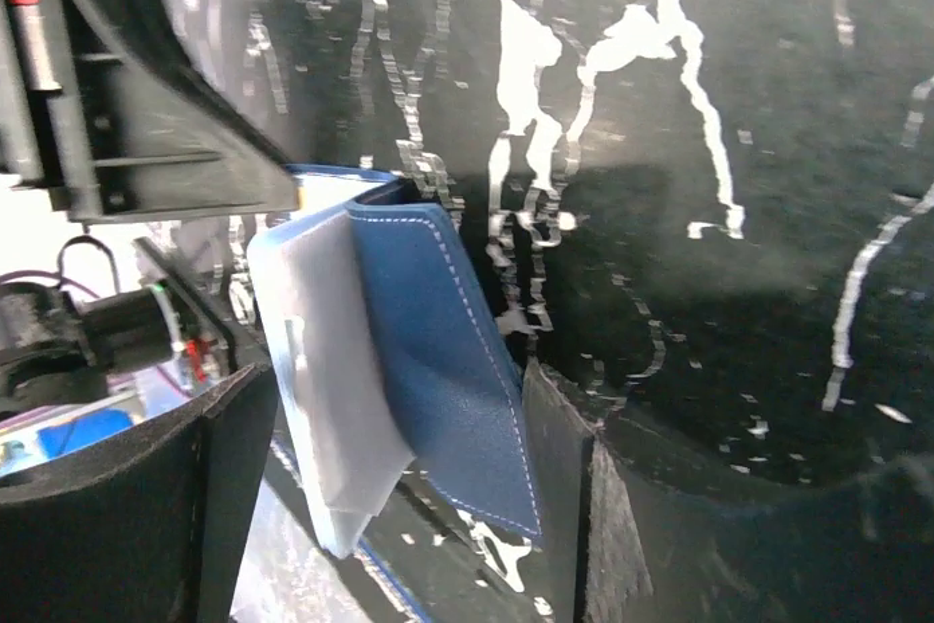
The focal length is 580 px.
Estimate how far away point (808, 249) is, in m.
0.111
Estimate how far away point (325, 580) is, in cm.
39.1
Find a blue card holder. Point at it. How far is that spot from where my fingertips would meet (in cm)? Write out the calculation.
Where the fingertips would meet: at (395, 375), depth: about 14.9 cm
Blue card holder: at (451, 375), depth: about 17.0 cm
Ahead = object depth - fingertip depth = 17.0 - 14.9 = 2.1 cm
Right of the fingertips: about 1.5 cm
Down from the fingertips: about 0.2 cm
Distance = sqrt(ahead^2 + right^2 + down^2) = sqrt(2.1^2 + 1.5^2 + 0.2^2) = 2.6 cm
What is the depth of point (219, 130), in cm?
22.4
